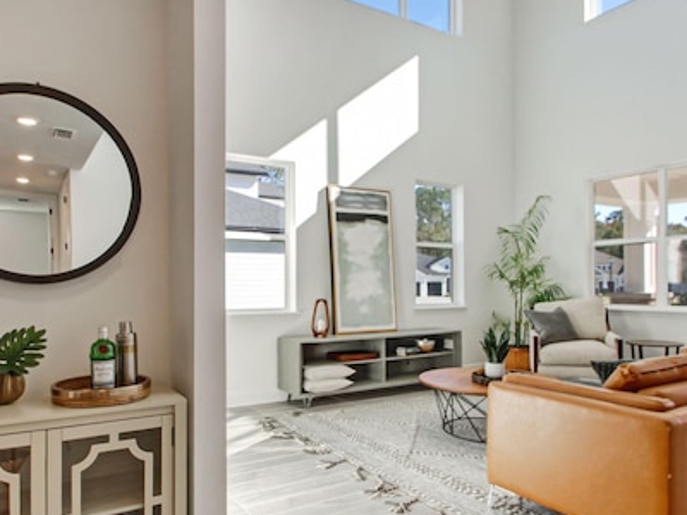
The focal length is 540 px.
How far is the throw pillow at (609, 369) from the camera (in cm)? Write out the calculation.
Endpoints: (591, 361), (628, 361)
Actual span ≈ 17.3 cm
Span in the image = 628 − 591 = 37 px
Depth = focal length × actual span / span in the image = 540 × 17.3 / 37 = 252.5 cm
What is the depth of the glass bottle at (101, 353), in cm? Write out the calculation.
Endpoints: (103, 326), (102, 389)
Actual span ≈ 21.9 cm
Span in the image = √((103 − 102)² + (389 − 326)²) = 63 px
Depth = focal length × actual span / span in the image = 540 × 21.9 / 63 = 187.7 cm
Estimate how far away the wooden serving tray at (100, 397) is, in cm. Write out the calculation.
Endpoints: (50, 391), (151, 391)
Actual span ≈ 34.3 cm
Span in the image = 151 − 50 = 101 px
Depth = focal length × actual span / span in the image = 540 × 34.3 / 101 = 183.4 cm
